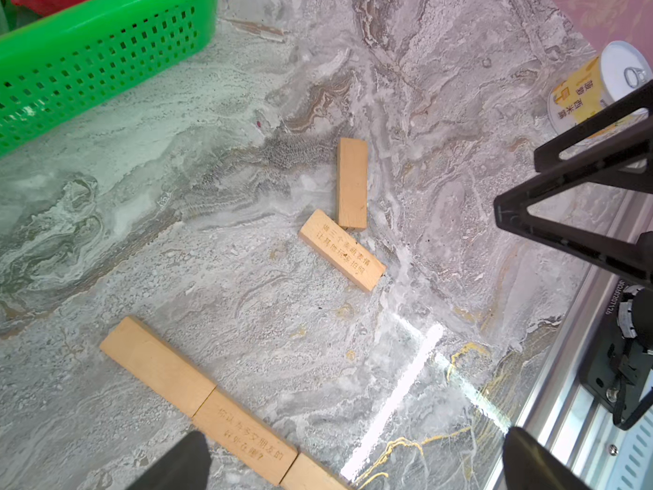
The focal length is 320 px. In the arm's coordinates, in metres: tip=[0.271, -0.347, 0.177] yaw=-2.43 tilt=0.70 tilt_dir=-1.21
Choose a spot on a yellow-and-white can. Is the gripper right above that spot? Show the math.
Yellow-and-white can: pixel (593, 90)
Going straight down, the gripper lands at: (300, 370)
Offset right in the image ≈ 0.279 m
Offset up in the image ≈ 0.249 m
Image right, in the arm's axes = (cos(yaw), sin(yaw)) = (cos(-2.43), sin(-2.43)) = (-0.757, -0.653)
Image up, in the arm's axes = (-sin(yaw), cos(yaw)) = (0.653, -0.757)
Move = offset right × image right + offset up × image up = 0.279 × (-0.757, -0.653) + 0.249 × (0.653, -0.757) = (-0.049, -0.371) m
New position = tip + move = (0.271, -0.347) + (-0.049, -0.371) = (0.222, -0.718) m
Distance to move = √((-0.049)² + (-0.371)²) = 0.374 m
Lined up (within 0.02 m)? 0.374 ≥ 0.02, so no
